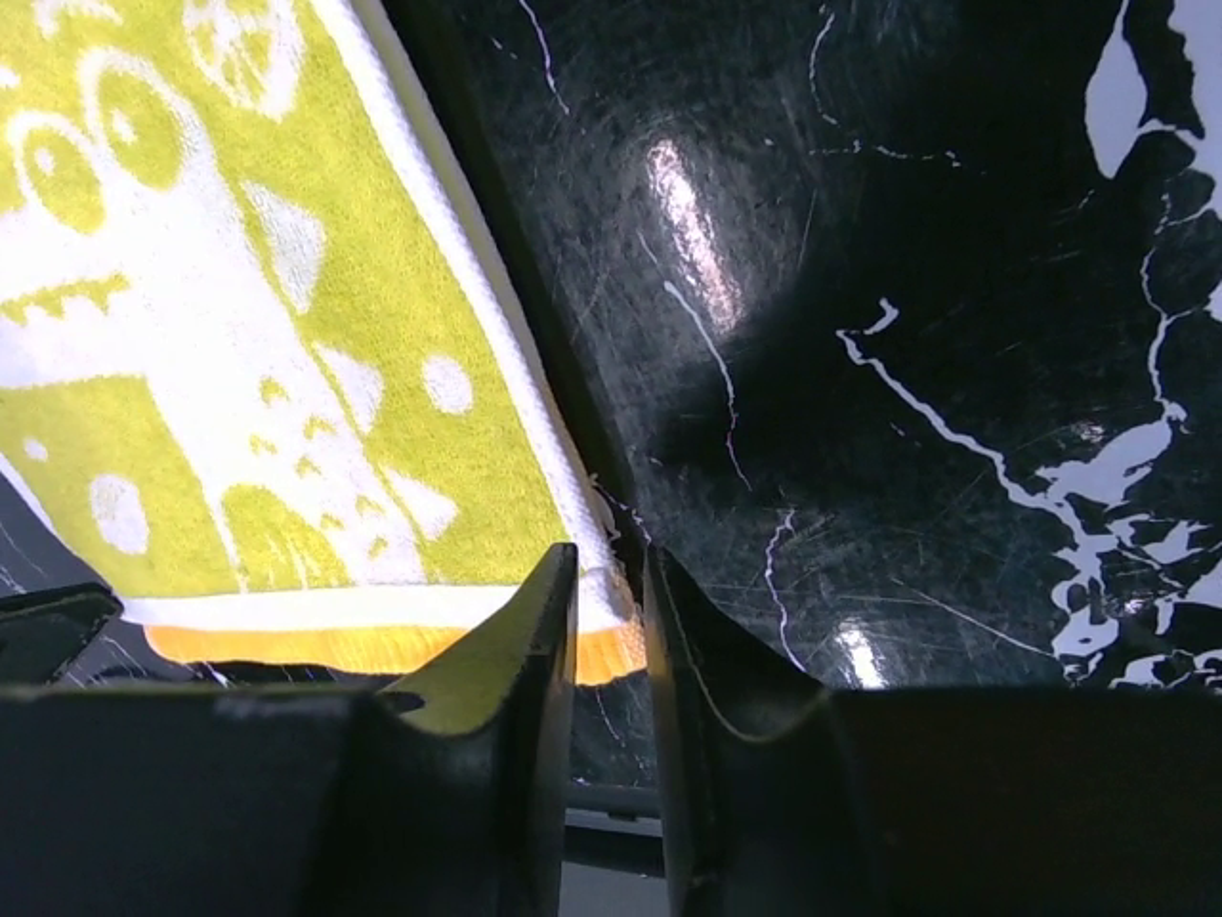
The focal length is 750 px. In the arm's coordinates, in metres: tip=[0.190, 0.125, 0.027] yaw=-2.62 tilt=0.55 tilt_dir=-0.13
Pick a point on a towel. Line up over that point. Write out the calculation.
Towel: pixel (277, 411)
Where the gripper would land: (649, 514)
Gap right in the picture ≈ -0.099 m
Gap up in the picture ≈ 0.008 m
Picture right, in the arm's axes = (cos(yaw), sin(yaw)) = (cos(-2.62), sin(-2.62)) = (-0.867, -0.498)
Picture up, in the arm's axes = (-sin(yaw), cos(yaw)) = (0.498, -0.867)
Move = gap right · picture right + gap up · picture up = -0.099 · (-0.867, -0.498) + 0.008 · (0.498, -0.867) = (0.090, 0.042) m
Goal = tip + move = (0.190, 0.125) + (0.090, 0.042) = (0.280, 0.167) m
Distance to move = √(0.090² + 0.042²) = 0.099 m
Lined up to begin with (within 0.02 m)? 0.099 ≥ 0.02, so no
